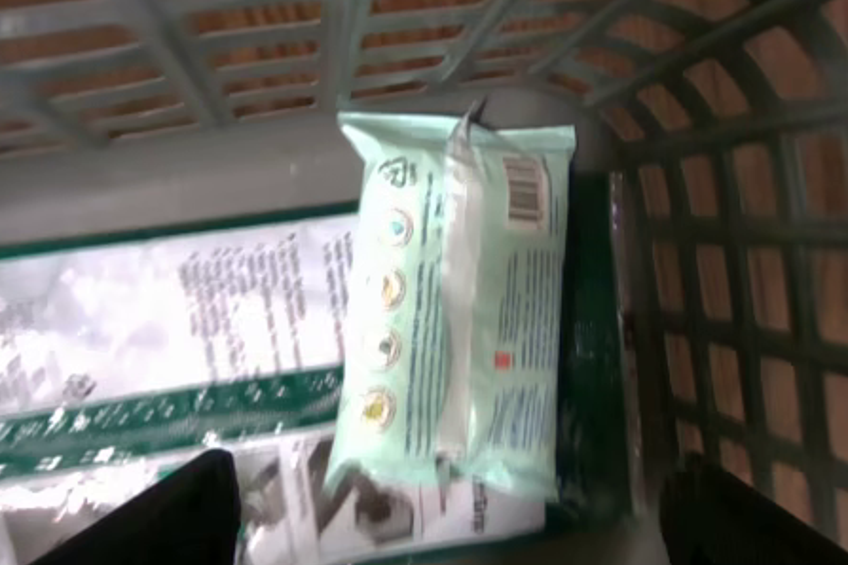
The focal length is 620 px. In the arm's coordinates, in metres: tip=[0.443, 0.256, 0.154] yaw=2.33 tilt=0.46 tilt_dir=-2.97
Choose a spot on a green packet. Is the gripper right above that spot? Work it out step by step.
Green packet: pixel (452, 325)
Spot straight below the gripper: (356, 348)
Offset right in the image ≈ 0.031 m
Offset up in the image ≈ 0.006 m
Image right, in the arm's axes = (cos(yaw), sin(yaw)) = (cos(2.33), sin(2.33)) = (-0.688, 0.725)
Image up, in the arm's axes = (-sin(yaw), cos(yaw)) = (-0.725, -0.688)
Move = offset right × image right + offset up × image up = 0.031 × (-0.688, 0.725) + 0.006 × (-0.725, -0.688) = (-0.026, 0.018) m
New position = tip + move = (0.443, 0.256) + (-0.026, 0.018) = (0.417, 0.274) m
Length of the move = √((-0.026)² + 0.018²) = 0.032 m
Lined up (within 0.02 m)? 0.032 ≥ 0.02, so no
